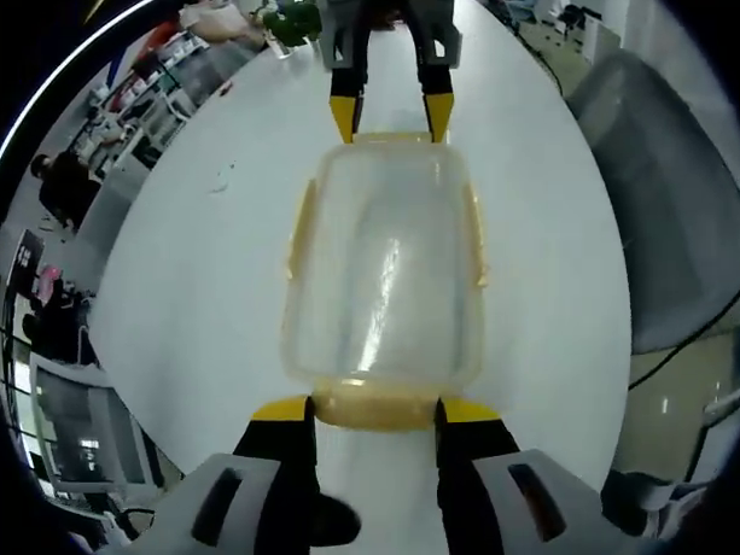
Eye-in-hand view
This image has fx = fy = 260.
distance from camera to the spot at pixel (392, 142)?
18.2 centimeters
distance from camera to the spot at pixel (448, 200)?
19.1 centimeters
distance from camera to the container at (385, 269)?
17.9 centimeters
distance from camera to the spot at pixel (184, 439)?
23.7 centimeters
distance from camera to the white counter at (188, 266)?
33.8 centimeters
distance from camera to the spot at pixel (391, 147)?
18.7 centimeters
